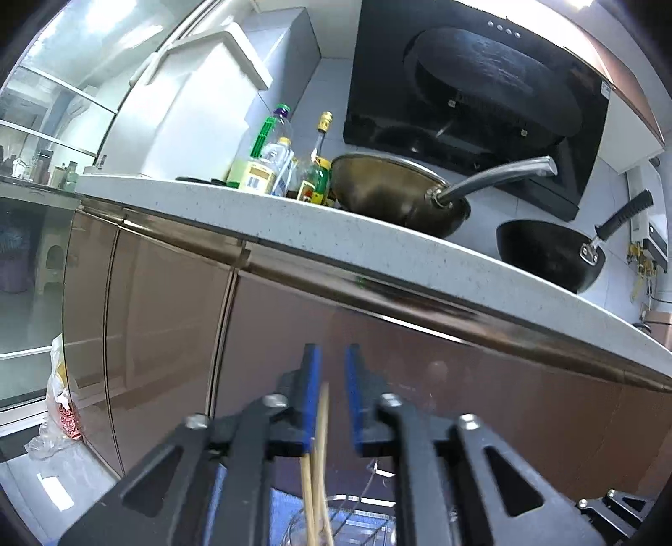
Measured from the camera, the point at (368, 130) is 71.1 centimetres away.
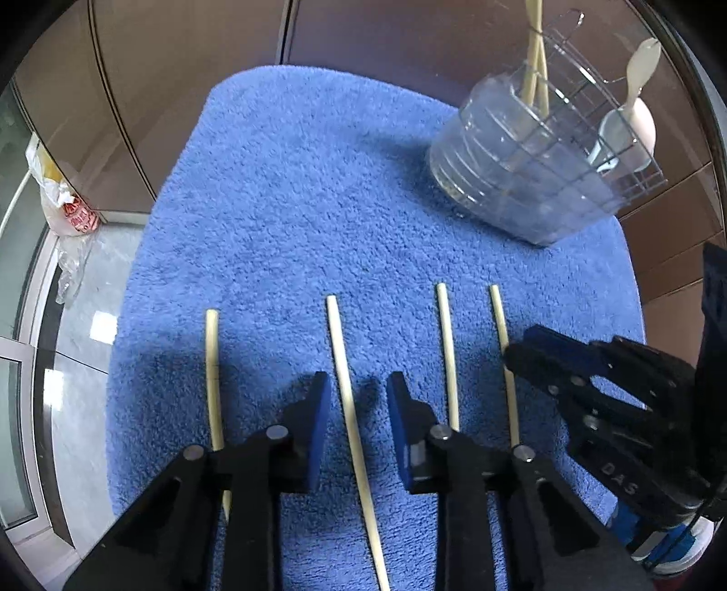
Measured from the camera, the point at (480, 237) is 18.4 centimetres away.
